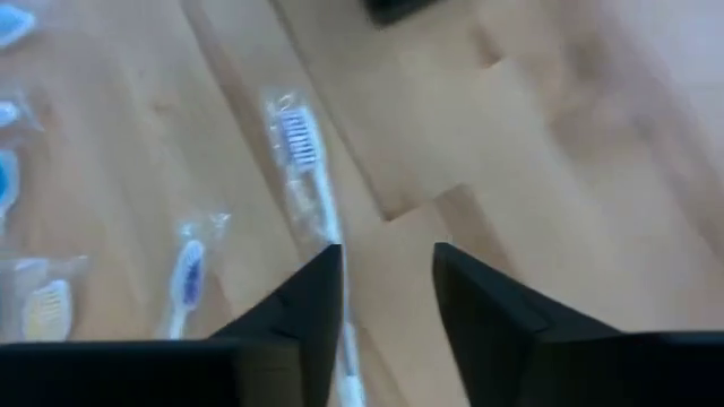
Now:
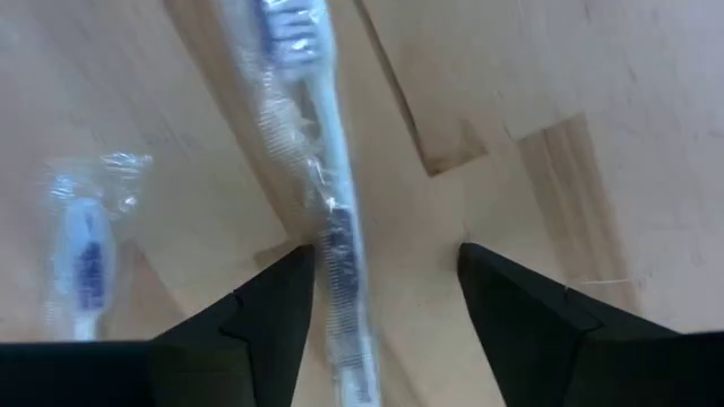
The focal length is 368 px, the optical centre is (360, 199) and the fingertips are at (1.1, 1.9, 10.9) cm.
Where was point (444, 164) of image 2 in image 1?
[394, 214]
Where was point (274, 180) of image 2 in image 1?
[294, 225]
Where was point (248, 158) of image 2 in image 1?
[281, 211]
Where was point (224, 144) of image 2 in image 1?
[267, 202]
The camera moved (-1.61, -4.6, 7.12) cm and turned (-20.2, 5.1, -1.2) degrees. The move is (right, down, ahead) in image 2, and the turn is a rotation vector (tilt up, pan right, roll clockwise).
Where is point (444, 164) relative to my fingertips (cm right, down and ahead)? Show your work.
Same point in image 1: (394, 214)
Lens distortion: small
With the camera's turn undone = (394, 214) rotated by (20.2, -5.1, 1.2) degrees = (363, 81)
Shift in y = 81 - 164 = -83 px
Pixels from centre = 81 - 199 = -118 px
Depth = (focal length * move down - pixels from centre * move ahead) / shift = (368 * (-4.6) - (-118) * 7.12) / (-83) = (-1692.8 - (-840.16)) / (-83) = -852.64 / (-83) = 10.3 cm
Right of the camera = (x - centre x) * depth / focal length = (444 - 360) * 10.3 / 368 = 2.4 cm
Down from the camera = (y - centre y) * depth / focal length = (164 - 199) * 10.3 / 368 = -1.0 cm
From the fingertips = (right, down, depth) - fingertips = (2.4, -1.0, 10.3) - (1.1, 1.9, 10.9) = (1.3, -2.9, -0.6) cm
Between the fingers? no
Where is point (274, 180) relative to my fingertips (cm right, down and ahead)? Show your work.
Same point in image 1: (294, 225)
Lens distortion: small
With the camera's turn undone = (294, 225) rotated by (20.2, -5.1, 1.2) degrees = (257, 90)
Shift in y = 90 - 180 = -90 px
Pixels from centre = 90 - 199 = -109 px
Depth = (focal length * move down - pixels from centre * move ahead) / shift = (368 * (-4.6) - (-109) * 7.12) / (-90) = (-1692.8 - (-776.08)) / (-90) = -916.72 / (-90) = 10.2 cm
Right of the camera = (x - centre x) * depth / focal length = (274 - 360) * 10.2 / 368 = -2.4 cm
Down from the camera = (y - centre y) * depth / focal length = (180 - 199) * 10.2 / 368 = -0.5 cm
From the fingertips = (right, down, depth) - fingertips = (-2.4, -0.5, 10.2) - (1.1, 1.9, 10.9) = (-3.5, -2.4, -0.7) cm
Between the fingers? no
